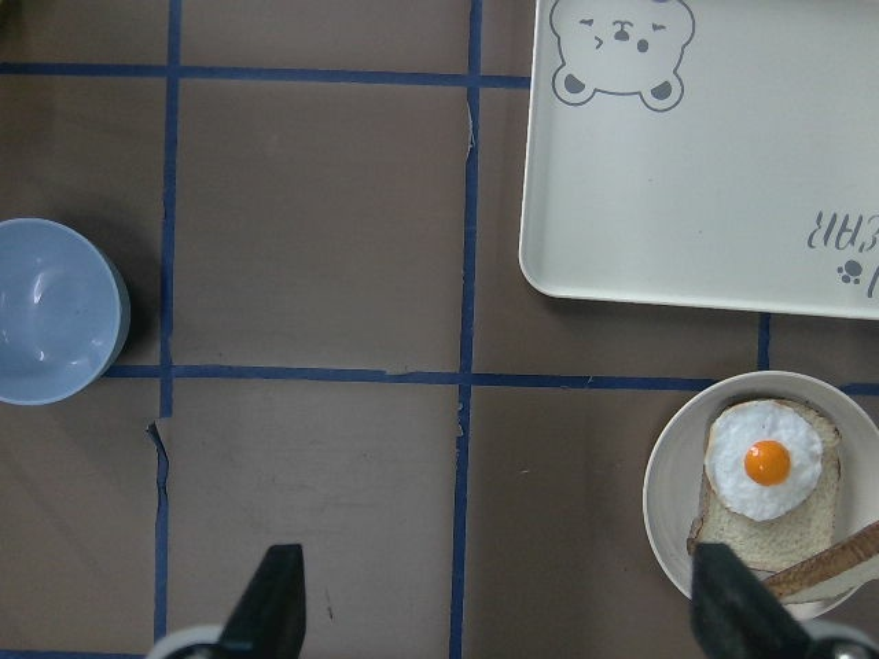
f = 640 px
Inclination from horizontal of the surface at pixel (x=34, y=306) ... 6°
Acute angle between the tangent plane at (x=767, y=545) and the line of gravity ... 89°
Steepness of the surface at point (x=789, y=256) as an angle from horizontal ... 0°
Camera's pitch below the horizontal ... 89°
